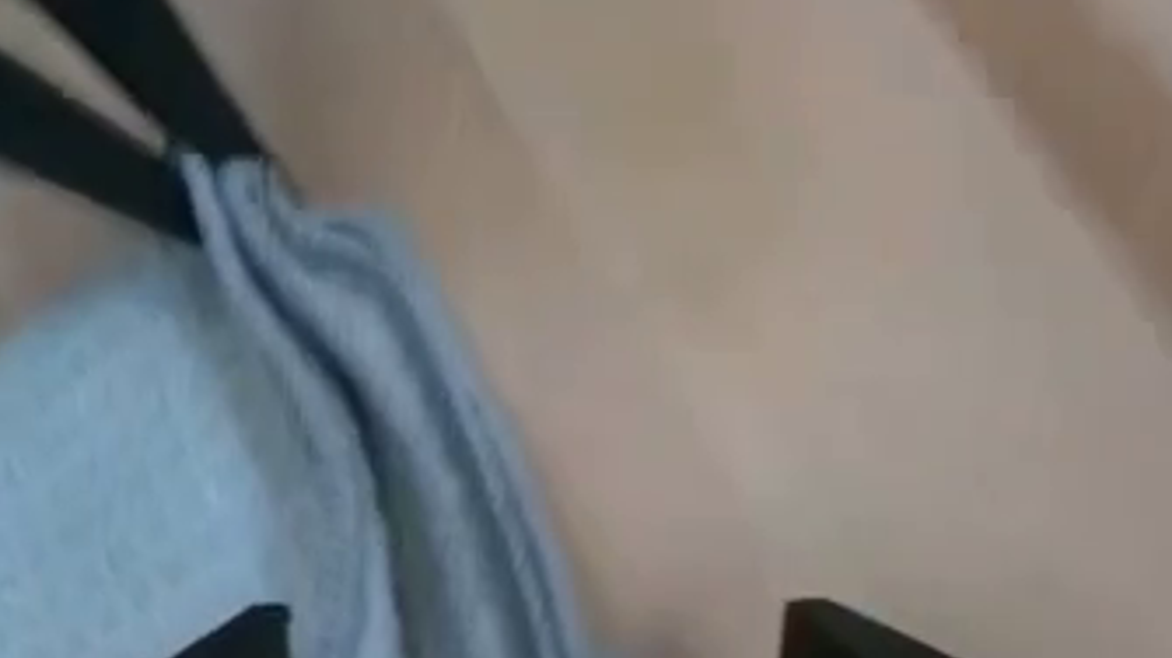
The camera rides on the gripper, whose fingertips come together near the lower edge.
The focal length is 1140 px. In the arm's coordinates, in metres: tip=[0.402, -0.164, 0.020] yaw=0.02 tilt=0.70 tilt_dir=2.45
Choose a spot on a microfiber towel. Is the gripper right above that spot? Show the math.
Microfiber towel: at (229, 446)
Going straight down, the gripper lands at: (653, 640)
Error right in the picture ~ -0.060 m
Error up in the picture ~ 0.024 m
Picture right, in the arm's axes = (cos(yaw), sin(yaw)) = (cos(0.02), sin(0.02)) = (1.000, 0.020)
Picture up, in the arm's axes = (-sin(yaw), cos(yaw)) = (-0.020, 1.000)
Move = error right * picture right + error up * picture up = -0.060 * (1.000, 0.020) + 0.024 * (-0.020, 1.000) = (-0.060, 0.023) m
New position = tip + move = (0.402, -0.164) + (-0.060, 0.023) = (0.342, -0.141) m
Length of the move = sqrt((-0.060)**2 + 0.023**2) = 0.064 m
Lined up (within 0.02 m)? 0.064 >= 0.02, so no
